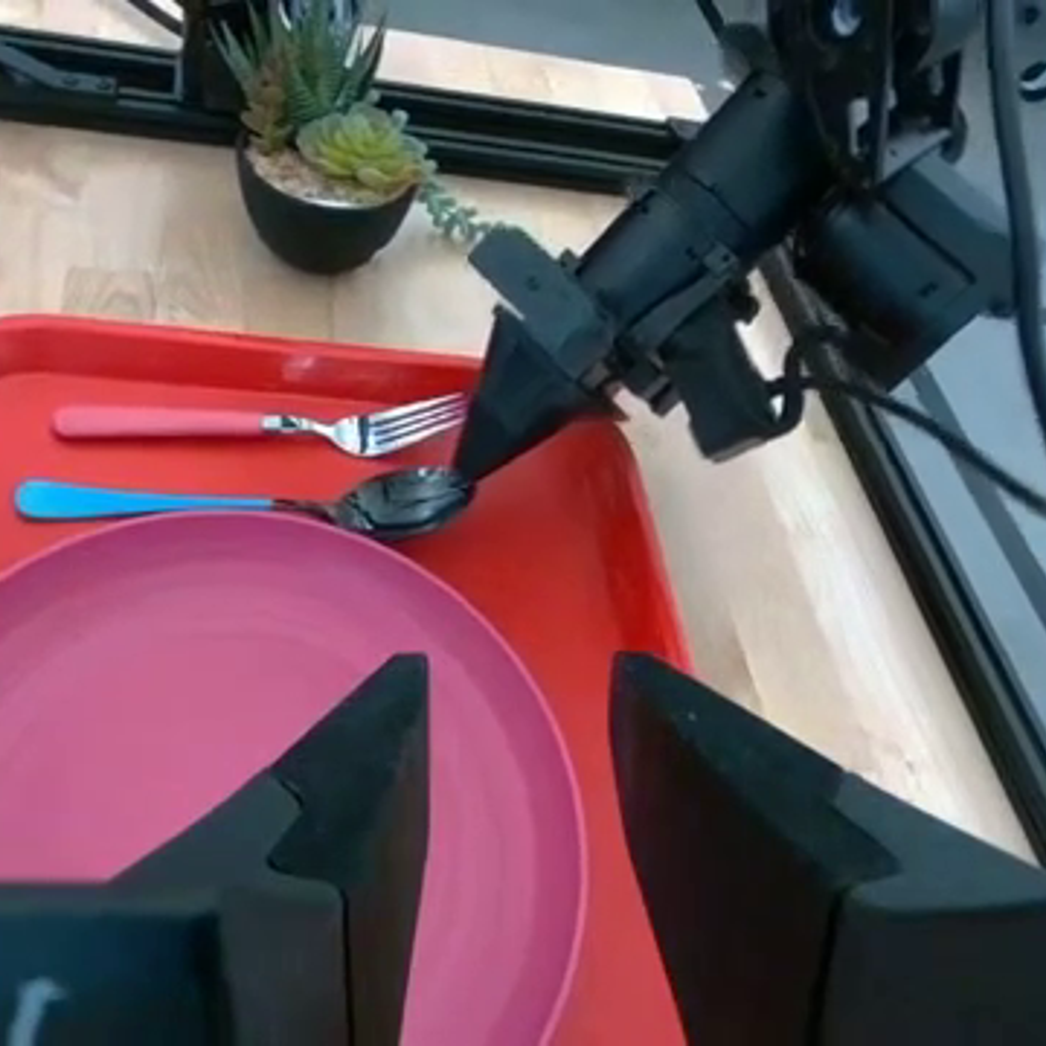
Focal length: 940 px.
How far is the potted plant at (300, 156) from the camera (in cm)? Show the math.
Actual size ≈ 9.1 cm
Edges: (241, 186), (392, 111)
Size in pixels = sqrt((392 - 241)^2 + (186 - 111)^2) = 169 px
Distance = focal length * actual size / size in pixels = 940 * 9.1 / 169 = 50.6 cm
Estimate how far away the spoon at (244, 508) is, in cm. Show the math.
Actual size ≈ 19.3 cm
Edges: (22, 516), (469, 500)
Size in pixels = sqrt((469 - 22)^2 + (516 - 500)^2) = 447 px
Distance = focal length * actual size / size in pixels = 940 * 19.3 / 447 = 40.6 cm
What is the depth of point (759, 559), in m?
0.478
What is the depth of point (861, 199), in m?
0.323
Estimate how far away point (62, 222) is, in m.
0.517
